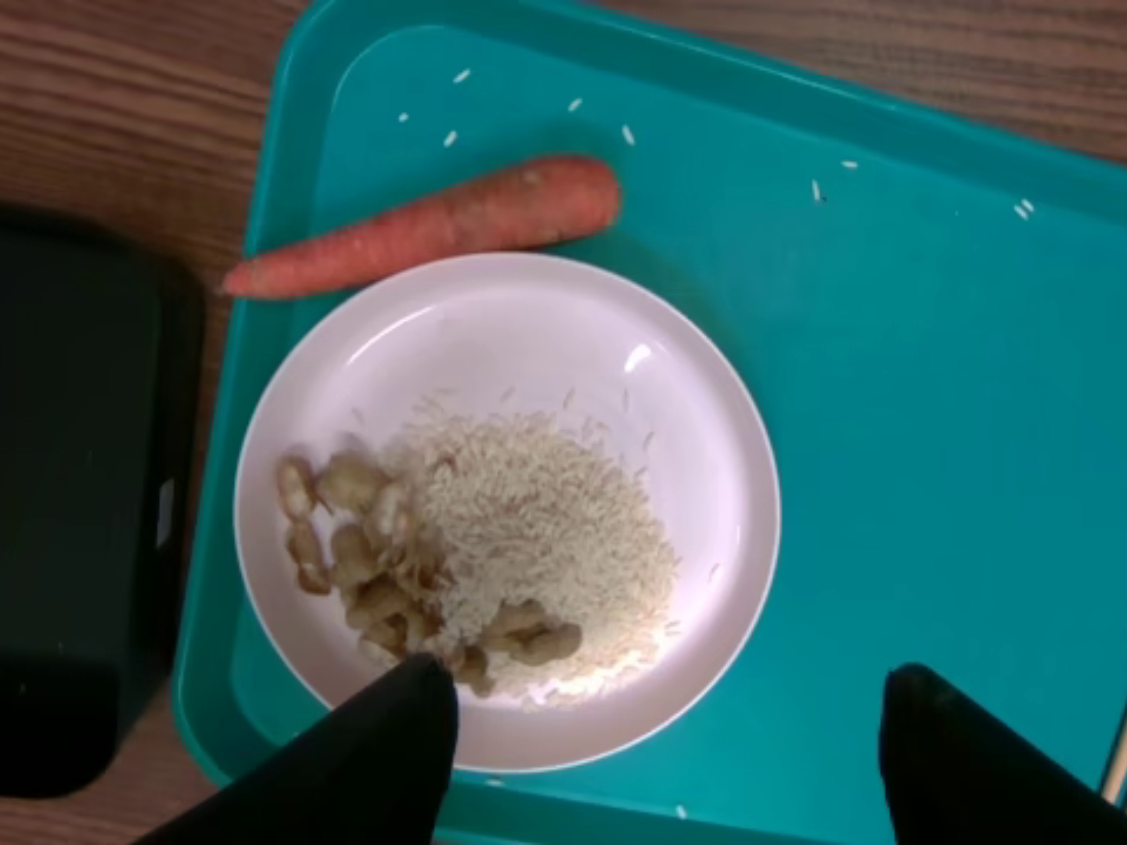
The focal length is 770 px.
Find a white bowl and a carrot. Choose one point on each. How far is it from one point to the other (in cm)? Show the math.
White bowl: pixel (477, 327), depth ≈ 26.3 cm
Carrot: pixel (541, 203), depth ≈ 23.9 cm
Gap in the image plane ≈ 4.4 cm
Depth gap = 26.3 - 23.9 = 2.4 cm
Distance = √(gap in the image plane² + depth gap²) = √(4.4² + 2.4²) = 5.0 cm
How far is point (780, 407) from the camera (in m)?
0.286
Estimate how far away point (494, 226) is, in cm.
24.0
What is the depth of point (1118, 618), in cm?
31.7
